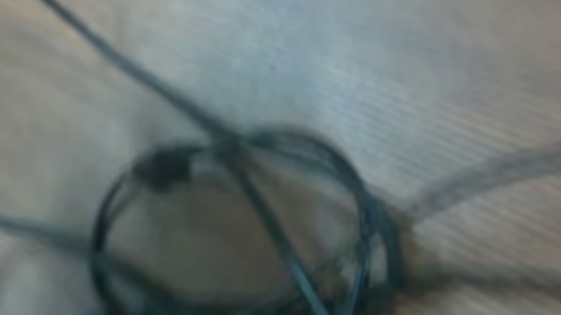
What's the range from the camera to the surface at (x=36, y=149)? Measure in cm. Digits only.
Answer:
26.0
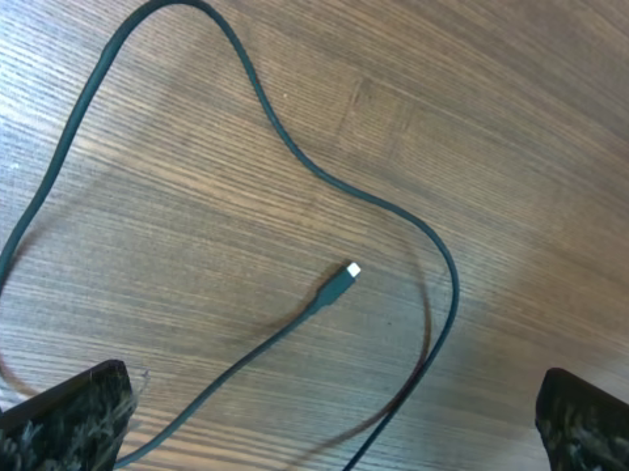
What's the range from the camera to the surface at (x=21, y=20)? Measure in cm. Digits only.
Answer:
20.1
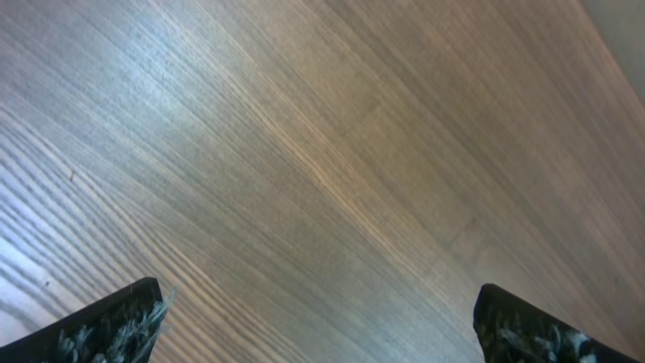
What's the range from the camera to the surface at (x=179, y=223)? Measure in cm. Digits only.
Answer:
27.0
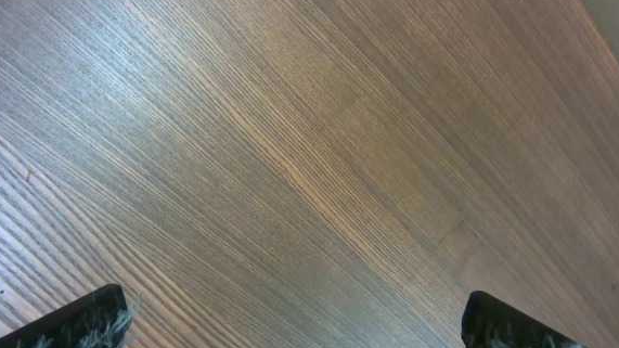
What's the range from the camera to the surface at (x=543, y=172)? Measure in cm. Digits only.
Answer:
39.2
